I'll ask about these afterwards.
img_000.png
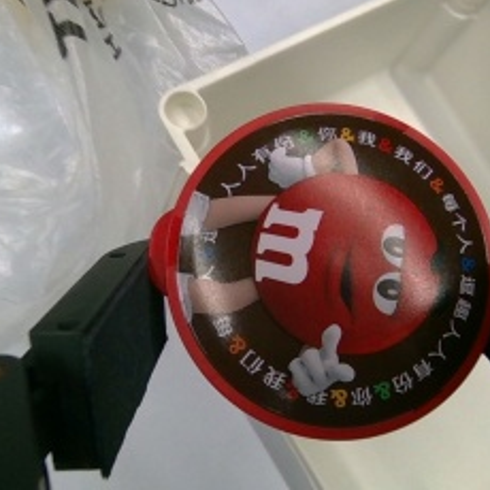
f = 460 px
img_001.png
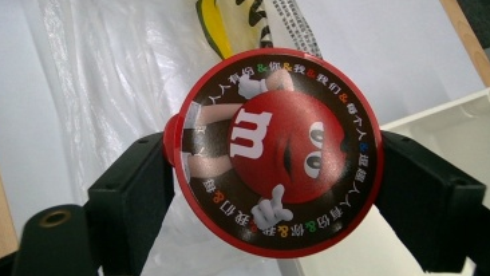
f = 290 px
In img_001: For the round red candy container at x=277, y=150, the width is 5.9 centimetres.
